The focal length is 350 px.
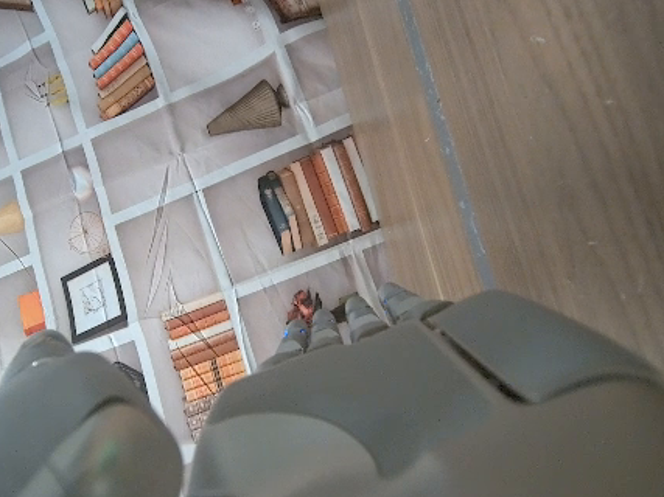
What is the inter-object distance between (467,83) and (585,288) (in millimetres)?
124

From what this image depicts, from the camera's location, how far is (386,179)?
44.5 centimetres

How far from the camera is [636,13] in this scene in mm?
131

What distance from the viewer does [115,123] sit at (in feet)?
1.775

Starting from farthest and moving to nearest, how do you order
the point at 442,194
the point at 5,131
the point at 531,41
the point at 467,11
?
the point at 5,131, the point at 442,194, the point at 467,11, the point at 531,41

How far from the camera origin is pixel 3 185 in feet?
1.701

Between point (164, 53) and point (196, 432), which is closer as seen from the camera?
point (196, 432)

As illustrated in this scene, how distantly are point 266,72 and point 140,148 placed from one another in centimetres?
23.8

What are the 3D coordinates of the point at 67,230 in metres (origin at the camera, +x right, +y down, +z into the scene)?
(-0.441, -0.028, 0.511)

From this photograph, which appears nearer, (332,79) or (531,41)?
(531,41)

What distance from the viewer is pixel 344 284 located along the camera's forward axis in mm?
517

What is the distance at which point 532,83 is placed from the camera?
18.0cm

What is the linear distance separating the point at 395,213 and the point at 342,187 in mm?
120

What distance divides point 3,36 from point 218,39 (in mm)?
429

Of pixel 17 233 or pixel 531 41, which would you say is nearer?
pixel 531 41

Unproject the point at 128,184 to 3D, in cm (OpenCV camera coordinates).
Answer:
(-33.8, -9.9, 52.6)

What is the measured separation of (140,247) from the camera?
51.1cm

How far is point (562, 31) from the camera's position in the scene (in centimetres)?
15.8

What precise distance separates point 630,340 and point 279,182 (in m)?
0.442

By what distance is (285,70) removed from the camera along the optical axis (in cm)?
55.3

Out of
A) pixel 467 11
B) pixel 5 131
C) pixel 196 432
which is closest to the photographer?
pixel 467 11

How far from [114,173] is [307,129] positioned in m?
0.327

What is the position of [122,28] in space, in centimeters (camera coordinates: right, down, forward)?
(-36.3, -35.1, 55.4)
